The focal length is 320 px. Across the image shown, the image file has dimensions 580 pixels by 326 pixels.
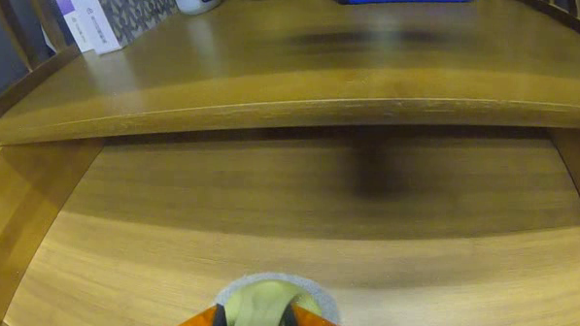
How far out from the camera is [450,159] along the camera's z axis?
0.752 feet

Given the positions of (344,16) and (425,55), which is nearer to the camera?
(425,55)

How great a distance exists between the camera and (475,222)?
185mm

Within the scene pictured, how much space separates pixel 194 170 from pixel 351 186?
133mm

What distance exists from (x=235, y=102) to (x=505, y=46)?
6.62 inches

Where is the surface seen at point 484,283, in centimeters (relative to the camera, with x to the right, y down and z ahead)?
(12.1, 8.1, 15.3)

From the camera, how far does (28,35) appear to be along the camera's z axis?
219 millimetres

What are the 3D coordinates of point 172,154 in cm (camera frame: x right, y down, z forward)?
(-11.2, -1.0, 29.0)

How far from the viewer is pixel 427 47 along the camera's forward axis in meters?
0.15

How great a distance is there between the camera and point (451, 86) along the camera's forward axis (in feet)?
0.40

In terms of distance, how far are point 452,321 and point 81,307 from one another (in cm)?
25.2

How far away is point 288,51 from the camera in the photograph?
168 millimetres

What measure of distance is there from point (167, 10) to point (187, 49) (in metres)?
0.17

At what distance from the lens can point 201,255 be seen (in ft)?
0.65

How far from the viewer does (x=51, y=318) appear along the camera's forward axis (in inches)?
6.61

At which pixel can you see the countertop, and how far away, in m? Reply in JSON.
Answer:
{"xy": [322, 71], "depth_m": 0.143}

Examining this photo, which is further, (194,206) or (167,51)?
(194,206)

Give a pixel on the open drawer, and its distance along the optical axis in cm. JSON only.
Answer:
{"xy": [322, 270], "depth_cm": 18.0}

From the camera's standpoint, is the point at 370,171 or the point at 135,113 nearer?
the point at 135,113
